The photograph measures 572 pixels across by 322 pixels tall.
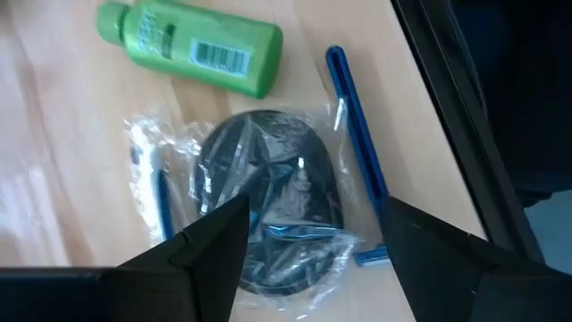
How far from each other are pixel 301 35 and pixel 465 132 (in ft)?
0.36

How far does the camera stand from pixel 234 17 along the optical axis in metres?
0.15

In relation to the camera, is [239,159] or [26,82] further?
[26,82]

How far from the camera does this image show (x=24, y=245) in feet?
0.58

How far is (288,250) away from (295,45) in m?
0.12

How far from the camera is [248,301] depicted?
0.16m

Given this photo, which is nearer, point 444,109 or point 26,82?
point 444,109

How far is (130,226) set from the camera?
6.77 inches

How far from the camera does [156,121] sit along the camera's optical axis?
0.575 ft

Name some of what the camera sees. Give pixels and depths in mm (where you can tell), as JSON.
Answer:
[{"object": "clear-wrapped dark disc", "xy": [272, 193]}, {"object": "green bottle", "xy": [193, 49], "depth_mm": 149}, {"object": "blue-handled razor", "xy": [361, 136], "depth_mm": 162}]

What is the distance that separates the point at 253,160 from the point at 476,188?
123mm

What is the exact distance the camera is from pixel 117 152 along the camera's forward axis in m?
0.18

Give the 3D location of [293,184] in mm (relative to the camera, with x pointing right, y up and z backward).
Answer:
(3, -11, -152)

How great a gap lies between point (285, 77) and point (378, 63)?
5.5cm

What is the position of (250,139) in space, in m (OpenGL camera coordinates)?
(-0.020, 0.013, -0.155)

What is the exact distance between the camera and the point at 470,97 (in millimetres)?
162

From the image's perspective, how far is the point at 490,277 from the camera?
0.180ft
